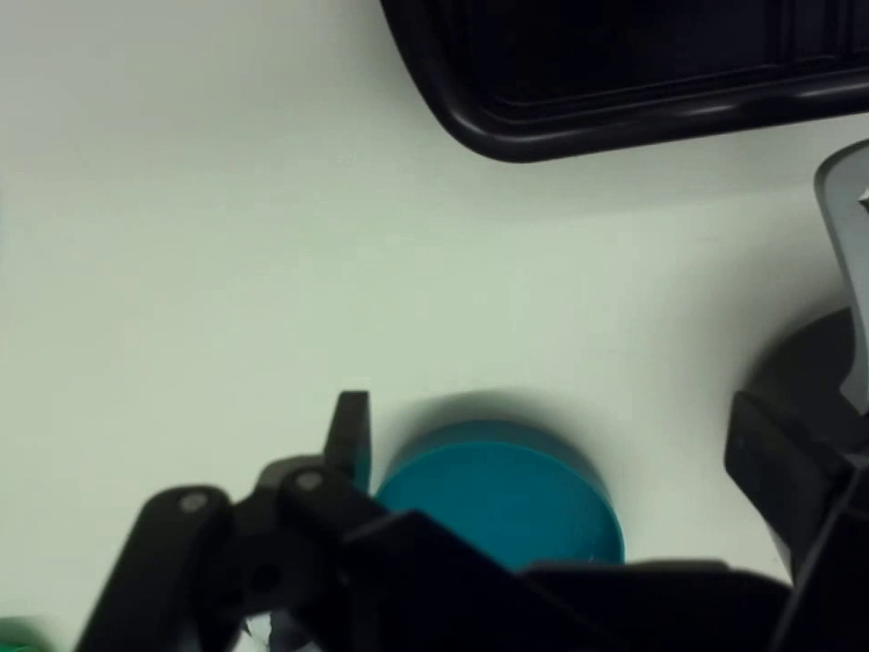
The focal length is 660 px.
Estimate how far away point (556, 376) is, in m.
0.288
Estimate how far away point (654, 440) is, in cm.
29.4
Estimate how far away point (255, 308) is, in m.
0.295
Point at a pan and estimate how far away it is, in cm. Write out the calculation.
Pixel: (500, 497)
Edges: (411, 442), (624, 547)
Size in the image = √((624 - 411)² + (547 - 442)²) = 237 px
Real size ≈ 10.2 cm
Distance = focal length · real size / size in the image = 660 · 10.2 / 237 = 28.4 cm
